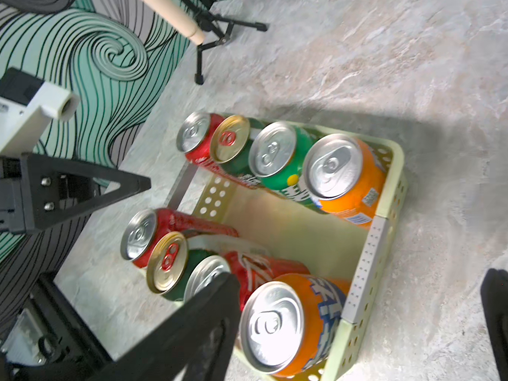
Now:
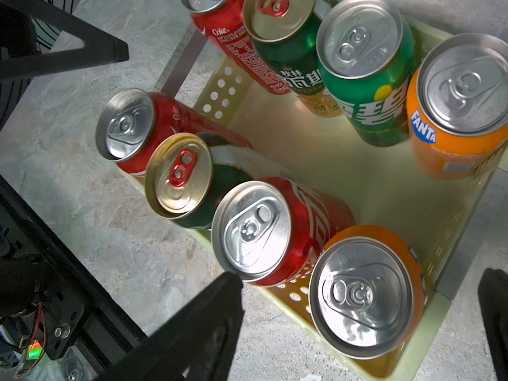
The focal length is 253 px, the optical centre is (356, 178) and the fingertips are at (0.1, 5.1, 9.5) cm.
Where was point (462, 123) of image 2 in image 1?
[332, 191]
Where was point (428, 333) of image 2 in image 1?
[344, 359]
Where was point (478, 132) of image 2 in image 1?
[340, 195]
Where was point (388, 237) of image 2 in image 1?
[295, 280]
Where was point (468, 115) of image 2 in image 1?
[335, 185]
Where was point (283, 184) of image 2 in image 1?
[230, 255]
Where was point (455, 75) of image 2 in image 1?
[324, 161]
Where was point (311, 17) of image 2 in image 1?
[248, 141]
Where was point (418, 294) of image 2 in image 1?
[312, 321]
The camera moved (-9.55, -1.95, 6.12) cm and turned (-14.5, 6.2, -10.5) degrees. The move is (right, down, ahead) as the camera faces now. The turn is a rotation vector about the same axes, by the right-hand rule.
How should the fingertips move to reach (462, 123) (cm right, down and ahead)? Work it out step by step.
In image 1: (332, 191)
Lens distortion: small
Corrected for the turn = (332, 191) rotated by (14.5, -6.2, 10.5) degrees = (307, 119)
Disparity in x = 307 - 462 = -155 px
Pixels from centre = 307 - 356 = -49 px
Depth = (focal length * move right - pixels from centre * move ahead) / disparity = (253 * (-9.55) - (-49) * 6.12) / (-155) = (-2416.15 - (-299.88)) / (-155) = -2116.27 / (-155) = 13.7 cm
Right of the camera ~ 5.7 cm
Down from the camera ~ -2.7 cm
From the fingertips = (right, down, depth) - fingertips = (5.7, -2.7, 13.7) - (0.1, 5.1, 9.5) = (5.6, -7.8, 4.2) cm
Between the fingers? no
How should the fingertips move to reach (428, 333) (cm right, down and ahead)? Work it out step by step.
In image 1: (344, 359)
Lens distortion: small
Corrected for the turn = (344, 359) rotated by (14.5, -6.2, 10.5) degrees = (296, 271)
Disparity in x = 296 - 428 = -132 px
Pixels from centre = 296 - 356 = -60 px
Depth = (focal length * move right - pixels from centre * move ahead) / disparity = (253 * (-9.55) - (-60) * 6.12) / (-132) = (-2416.15 - (-367.2)) / (-132) = -2048.95 / (-132) = 15.5 cm
Right of the camera ~ 4.4 cm
Down from the camera ~ 8.9 cm
From the fingertips = (right, down, depth) - fingertips = (4.4, 8.9, 15.5) - (0.1, 5.1, 9.5) = (4.3, 3.8, 6.0) cm
Between the fingers? no
